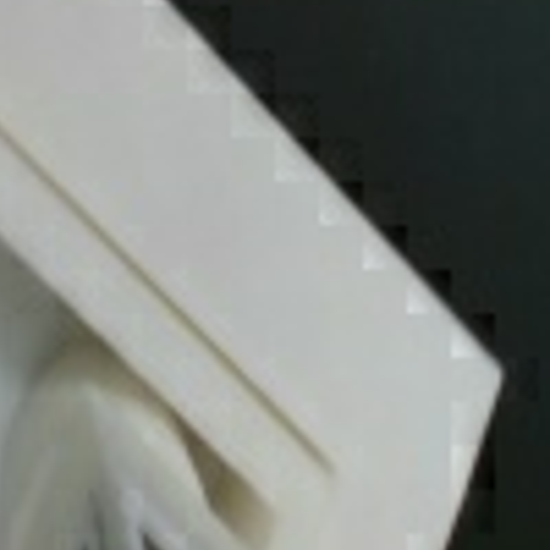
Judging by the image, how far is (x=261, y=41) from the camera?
159mm

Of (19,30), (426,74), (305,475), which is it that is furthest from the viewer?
(426,74)

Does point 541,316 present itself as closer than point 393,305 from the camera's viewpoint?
No

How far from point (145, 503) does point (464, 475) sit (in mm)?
61

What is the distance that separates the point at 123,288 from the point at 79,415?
0.01m

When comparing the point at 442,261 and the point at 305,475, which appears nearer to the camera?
the point at 305,475

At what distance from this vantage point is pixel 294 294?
0.441 feet

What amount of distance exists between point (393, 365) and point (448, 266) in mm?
38

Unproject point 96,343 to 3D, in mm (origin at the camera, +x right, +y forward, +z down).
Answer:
(-30, 145, 7)

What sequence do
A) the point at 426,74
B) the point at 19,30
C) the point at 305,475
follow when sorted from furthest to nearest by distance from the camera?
the point at 426,74
the point at 305,475
the point at 19,30

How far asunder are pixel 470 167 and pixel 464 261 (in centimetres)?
1.0

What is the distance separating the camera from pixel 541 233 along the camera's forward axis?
0.594ft

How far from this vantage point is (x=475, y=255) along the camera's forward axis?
0.581 ft

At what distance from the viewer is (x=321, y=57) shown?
163 millimetres

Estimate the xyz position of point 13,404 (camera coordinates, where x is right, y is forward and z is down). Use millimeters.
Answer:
(-45, 147, 13)

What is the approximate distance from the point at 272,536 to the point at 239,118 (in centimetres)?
3.8

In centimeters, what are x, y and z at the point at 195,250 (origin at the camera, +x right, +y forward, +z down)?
(-1.2, 12.9, -0.2)

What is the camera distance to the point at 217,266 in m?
0.13

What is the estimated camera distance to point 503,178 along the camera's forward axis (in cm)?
17.7

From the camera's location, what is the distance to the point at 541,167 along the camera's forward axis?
179mm

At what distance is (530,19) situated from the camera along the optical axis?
175 millimetres

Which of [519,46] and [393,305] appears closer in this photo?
[393,305]

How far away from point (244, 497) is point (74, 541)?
0.04 metres
